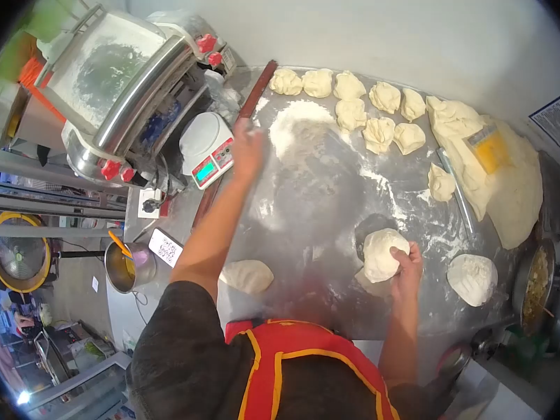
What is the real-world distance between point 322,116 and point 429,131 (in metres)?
0.339

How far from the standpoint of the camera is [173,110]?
463 millimetres

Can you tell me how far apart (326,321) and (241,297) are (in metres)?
0.233

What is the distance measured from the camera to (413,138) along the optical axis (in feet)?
1.539

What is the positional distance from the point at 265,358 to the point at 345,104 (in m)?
0.561

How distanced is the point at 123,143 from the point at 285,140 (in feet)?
1.277

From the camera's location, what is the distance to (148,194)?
53.3 cm

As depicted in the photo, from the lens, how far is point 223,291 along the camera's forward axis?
0.546 m

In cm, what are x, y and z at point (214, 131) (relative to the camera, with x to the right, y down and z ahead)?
(-17.6, -21.0, 53.0)

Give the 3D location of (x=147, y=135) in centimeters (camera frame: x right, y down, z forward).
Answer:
(-34.3, -19.2, 45.4)

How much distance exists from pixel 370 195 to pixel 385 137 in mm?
157

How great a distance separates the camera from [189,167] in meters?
0.541

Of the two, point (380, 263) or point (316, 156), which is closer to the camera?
point (380, 263)

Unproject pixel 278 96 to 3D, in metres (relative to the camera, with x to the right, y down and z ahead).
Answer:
(-0.005, -0.334, 0.571)

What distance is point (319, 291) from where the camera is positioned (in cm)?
51.7

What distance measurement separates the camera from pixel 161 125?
47.7 centimetres

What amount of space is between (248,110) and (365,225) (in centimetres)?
44.4

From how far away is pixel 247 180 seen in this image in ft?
1.307

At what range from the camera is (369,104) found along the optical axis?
53.5 cm
